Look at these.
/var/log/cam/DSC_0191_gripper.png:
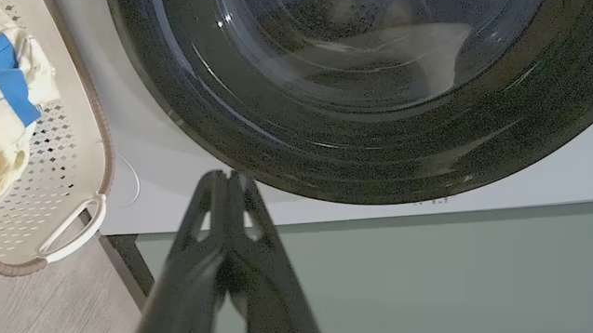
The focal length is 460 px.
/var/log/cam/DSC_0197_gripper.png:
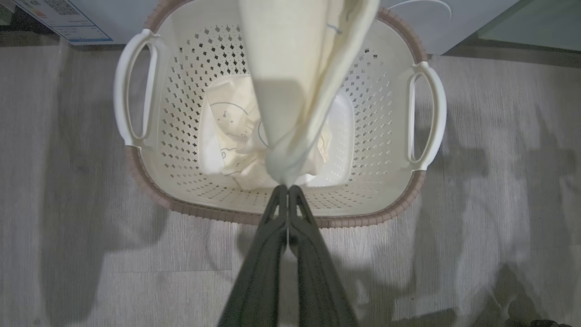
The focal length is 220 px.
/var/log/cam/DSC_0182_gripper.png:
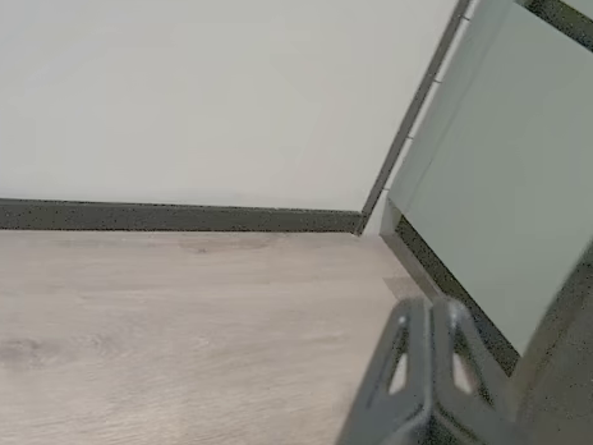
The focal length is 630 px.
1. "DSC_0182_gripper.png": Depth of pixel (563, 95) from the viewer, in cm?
74.0 cm.
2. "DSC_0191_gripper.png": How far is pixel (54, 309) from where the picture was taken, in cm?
60.1 cm.
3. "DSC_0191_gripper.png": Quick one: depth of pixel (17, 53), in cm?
39.7 cm.
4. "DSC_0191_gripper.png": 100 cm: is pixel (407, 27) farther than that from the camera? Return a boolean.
False
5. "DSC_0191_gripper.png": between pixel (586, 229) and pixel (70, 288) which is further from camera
Pixel (70, 288).
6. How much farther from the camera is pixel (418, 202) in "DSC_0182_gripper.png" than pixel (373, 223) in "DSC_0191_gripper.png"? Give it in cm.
44.1 cm.
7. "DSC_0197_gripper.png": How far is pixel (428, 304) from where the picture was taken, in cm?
35.9 cm.
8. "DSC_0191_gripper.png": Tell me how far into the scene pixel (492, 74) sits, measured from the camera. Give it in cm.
43.0 cm.
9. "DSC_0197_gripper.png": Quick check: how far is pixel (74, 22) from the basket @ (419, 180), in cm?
46.9 cm.
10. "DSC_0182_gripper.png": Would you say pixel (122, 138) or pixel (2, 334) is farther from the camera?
Pixel (122, 138).
